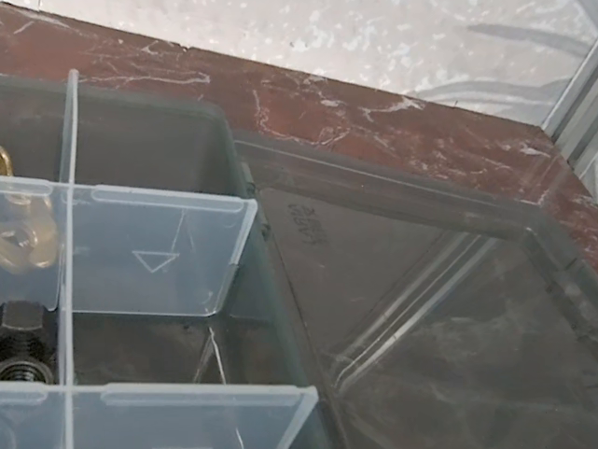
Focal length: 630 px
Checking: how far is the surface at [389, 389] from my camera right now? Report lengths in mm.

The surface at [389, 389] sits about 256 millimetres away.

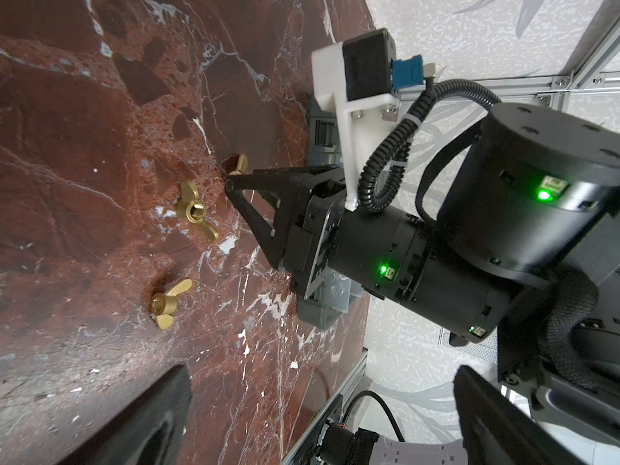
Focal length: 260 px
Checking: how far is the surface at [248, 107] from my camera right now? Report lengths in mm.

The surface at [248, 107] sits about 243 millimetres away.

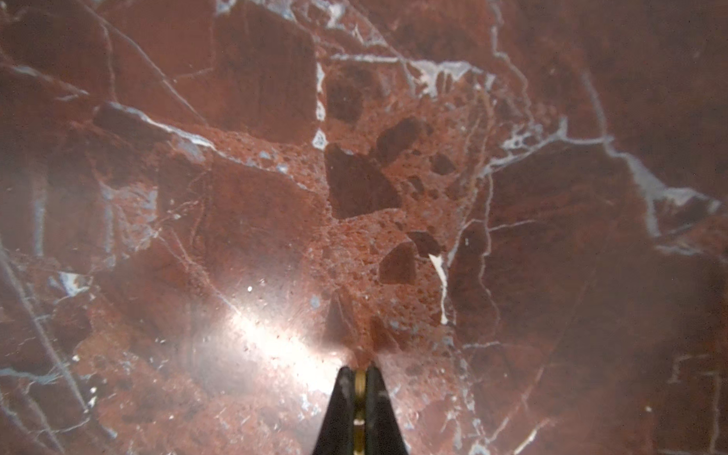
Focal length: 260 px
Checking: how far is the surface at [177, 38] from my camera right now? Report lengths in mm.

The surface at [177, 38] sits about 94 millimetres away.

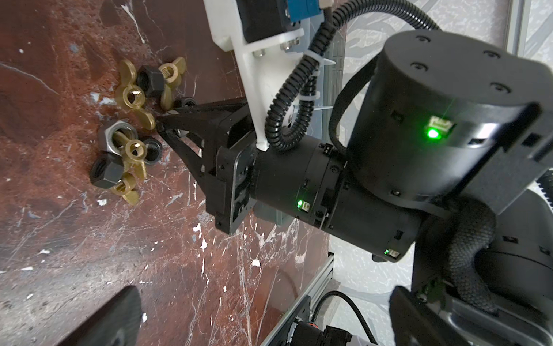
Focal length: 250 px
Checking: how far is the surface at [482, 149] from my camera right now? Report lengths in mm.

The surface at [482, 149] sits about 100 millimetres away.

